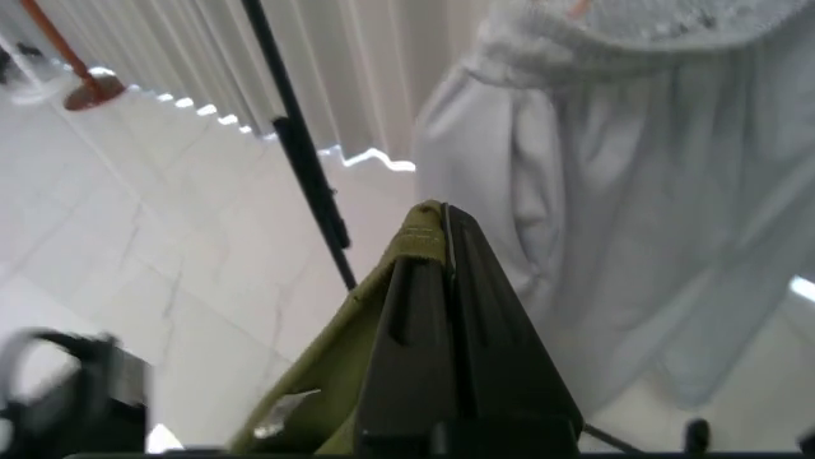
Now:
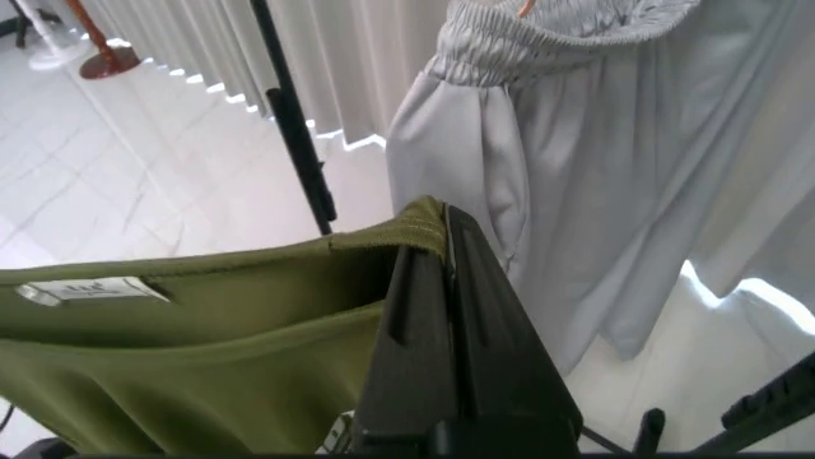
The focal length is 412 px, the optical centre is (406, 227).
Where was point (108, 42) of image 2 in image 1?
[91, 71]
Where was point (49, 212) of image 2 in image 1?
[42, 252]
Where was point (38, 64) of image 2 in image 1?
[21, 99]
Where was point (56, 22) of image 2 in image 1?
[36, 55]
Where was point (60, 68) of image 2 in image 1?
[43, 101]
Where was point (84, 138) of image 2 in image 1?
[74, 172]
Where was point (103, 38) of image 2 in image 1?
[86, 68]
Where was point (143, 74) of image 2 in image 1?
[129, 102]
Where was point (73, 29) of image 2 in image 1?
[54, 61]
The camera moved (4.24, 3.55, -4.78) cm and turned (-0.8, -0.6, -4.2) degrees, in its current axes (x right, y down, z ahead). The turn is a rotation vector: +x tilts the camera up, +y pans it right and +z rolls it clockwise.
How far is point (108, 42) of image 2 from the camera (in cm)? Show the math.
Match in image 1: (91, 71)
Lens distortion: small
Corrected for the turn = (91, 71) rotated by (0.8, 0.6, 4.2) degrees = (108, 43)
Parallax in y = 43 − 42 = 1 px, too small to triangulate
Depth by eye ≈ 266.0 cm
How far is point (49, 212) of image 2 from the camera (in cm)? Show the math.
Match in image 1: (42, 252)
Lens distortion: too large to triangulate
Depth by eye ≈ 165.4 cm
